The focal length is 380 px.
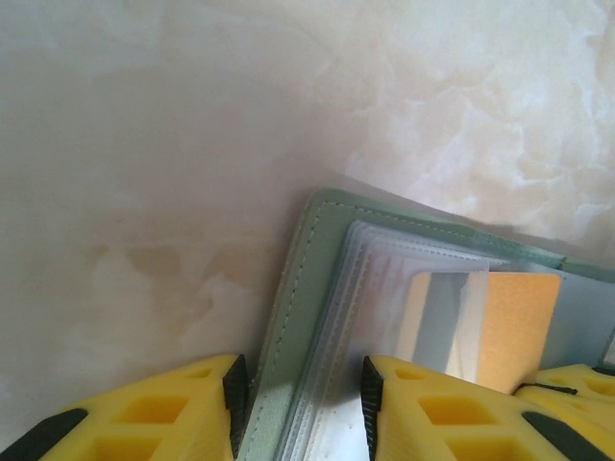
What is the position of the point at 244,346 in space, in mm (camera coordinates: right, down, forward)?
(-14, 27, 92)

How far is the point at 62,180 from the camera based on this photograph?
67mm

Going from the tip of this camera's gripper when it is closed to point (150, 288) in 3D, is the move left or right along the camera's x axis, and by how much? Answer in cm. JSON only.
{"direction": "left", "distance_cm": 3.2}

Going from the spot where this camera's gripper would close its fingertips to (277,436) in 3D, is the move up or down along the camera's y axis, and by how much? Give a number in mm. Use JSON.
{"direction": "down", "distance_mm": 17}

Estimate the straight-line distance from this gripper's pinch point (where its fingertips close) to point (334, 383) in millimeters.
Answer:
10

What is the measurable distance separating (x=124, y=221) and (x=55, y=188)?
1.3cm

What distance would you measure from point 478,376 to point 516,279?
32 mm

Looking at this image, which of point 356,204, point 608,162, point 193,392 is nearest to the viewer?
point 193,392

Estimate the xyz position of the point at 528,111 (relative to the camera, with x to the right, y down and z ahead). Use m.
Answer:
(0.067, -0.036, 0.111)

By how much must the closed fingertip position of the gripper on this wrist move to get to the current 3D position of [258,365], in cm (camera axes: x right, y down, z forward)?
(-1.1, -0.2, -0.1)

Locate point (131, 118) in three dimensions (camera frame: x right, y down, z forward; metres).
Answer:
(-0.031, -0.021, 0.069)

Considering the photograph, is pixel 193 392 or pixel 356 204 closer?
pixel 193 392

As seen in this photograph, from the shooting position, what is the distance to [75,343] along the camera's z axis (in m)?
0.075

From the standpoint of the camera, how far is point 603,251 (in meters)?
0.150

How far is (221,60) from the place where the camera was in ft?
0.238

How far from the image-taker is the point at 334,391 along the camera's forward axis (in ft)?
0.323

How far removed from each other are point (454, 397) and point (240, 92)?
0.234 feet

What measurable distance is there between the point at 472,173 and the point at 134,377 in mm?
102

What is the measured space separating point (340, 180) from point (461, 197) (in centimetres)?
4.1

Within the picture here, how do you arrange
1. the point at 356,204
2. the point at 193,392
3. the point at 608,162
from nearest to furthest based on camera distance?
the point at 193,392 < the point at 356,204 < the point at 608,162

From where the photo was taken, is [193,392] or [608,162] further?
[608,162]

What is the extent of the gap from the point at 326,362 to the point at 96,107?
2.96 inches

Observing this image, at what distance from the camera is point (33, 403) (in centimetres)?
7.5

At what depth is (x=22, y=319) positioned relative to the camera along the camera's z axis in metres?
0.070

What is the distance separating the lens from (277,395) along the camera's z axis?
0.307ft

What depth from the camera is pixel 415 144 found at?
9.7cm
